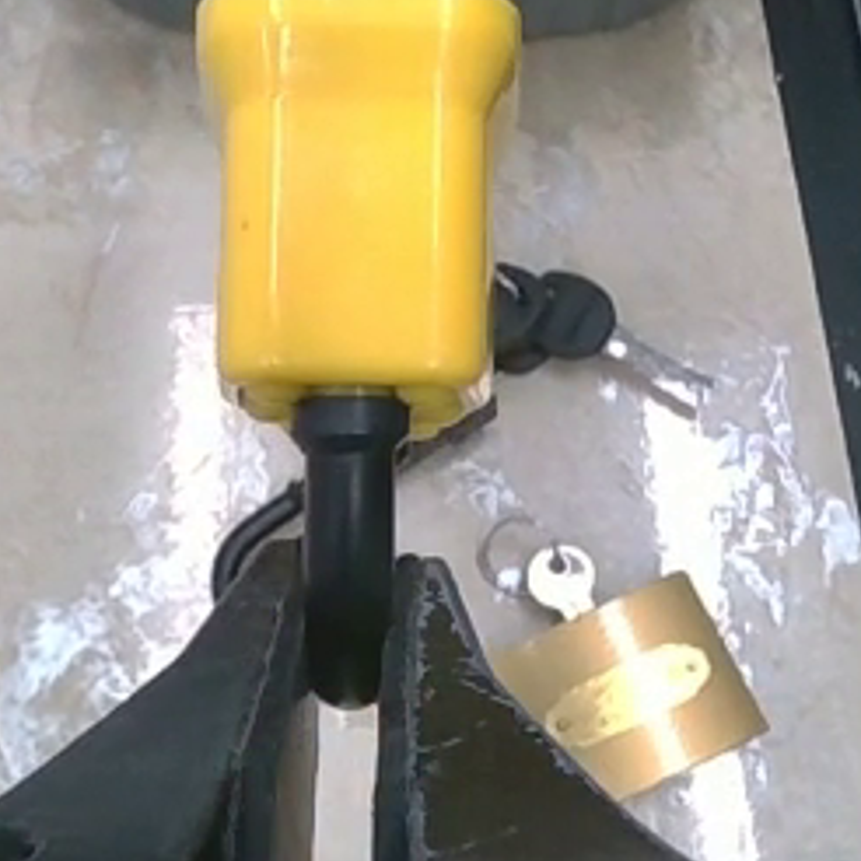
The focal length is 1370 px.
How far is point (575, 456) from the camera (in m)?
0.415
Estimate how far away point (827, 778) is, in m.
0.380
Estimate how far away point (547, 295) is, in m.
0.420
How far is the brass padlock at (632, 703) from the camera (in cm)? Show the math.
True span ≈ 4.9 cm
Edge pixels: (589, 609), (667, 777)
Span in pixels = sqrt((667 - 589)^2 + (777 - 609)^2) = 185 px
Depth = focal length * true span / span in pixels = 1370 * 4.9 / 185 = 36.3 cm
